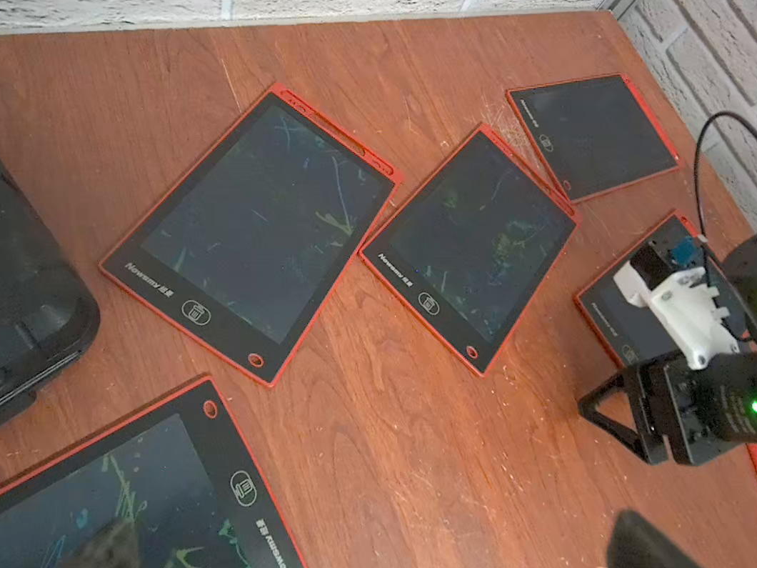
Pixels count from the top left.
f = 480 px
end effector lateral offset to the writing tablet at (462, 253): right 0.08 metres
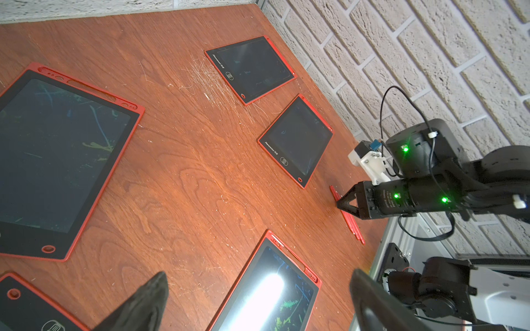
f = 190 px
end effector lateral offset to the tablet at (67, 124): left 0.27 metres
